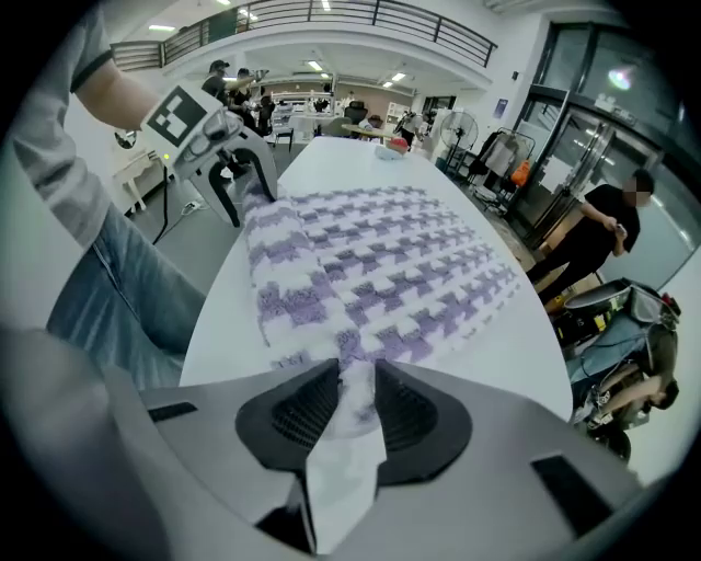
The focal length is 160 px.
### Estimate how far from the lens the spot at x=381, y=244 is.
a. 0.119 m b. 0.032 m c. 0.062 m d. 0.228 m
d

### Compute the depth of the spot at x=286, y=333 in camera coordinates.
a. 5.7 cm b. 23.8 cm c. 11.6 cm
c

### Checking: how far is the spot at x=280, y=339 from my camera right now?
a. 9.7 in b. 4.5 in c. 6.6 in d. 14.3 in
b

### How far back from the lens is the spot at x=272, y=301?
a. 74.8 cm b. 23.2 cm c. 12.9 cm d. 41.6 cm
c

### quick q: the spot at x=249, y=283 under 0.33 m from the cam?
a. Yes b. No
a

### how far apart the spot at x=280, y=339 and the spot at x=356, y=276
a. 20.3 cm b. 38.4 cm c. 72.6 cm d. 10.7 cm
d

